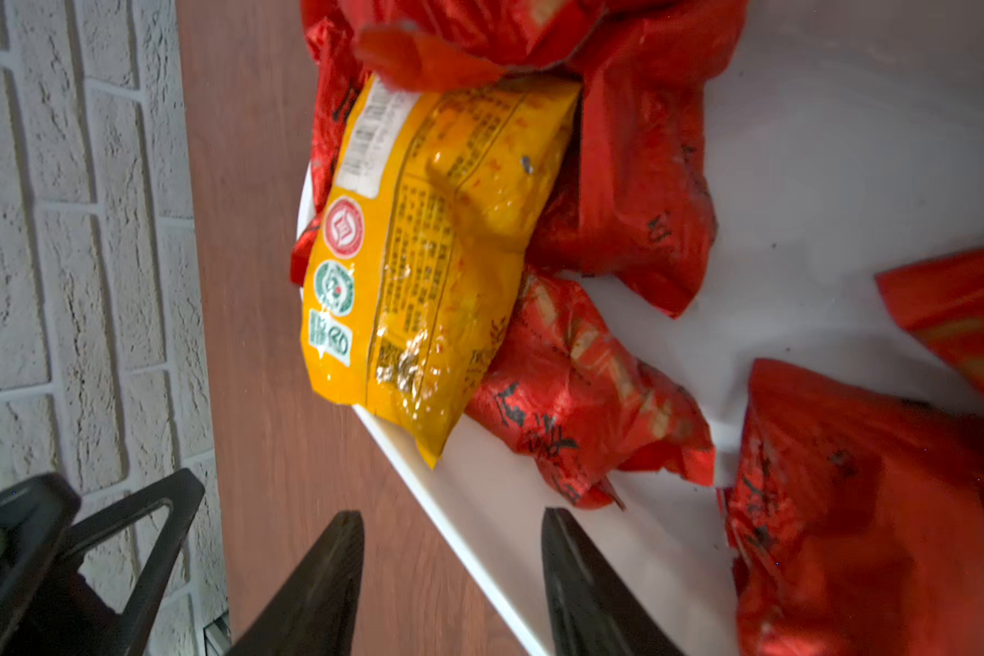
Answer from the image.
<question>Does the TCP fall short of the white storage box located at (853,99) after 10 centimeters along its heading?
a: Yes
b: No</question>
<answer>b</answer>
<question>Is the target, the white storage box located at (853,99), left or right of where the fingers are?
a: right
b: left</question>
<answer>a</answer>
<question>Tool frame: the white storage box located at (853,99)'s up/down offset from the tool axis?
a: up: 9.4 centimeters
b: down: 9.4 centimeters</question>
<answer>a</answer>
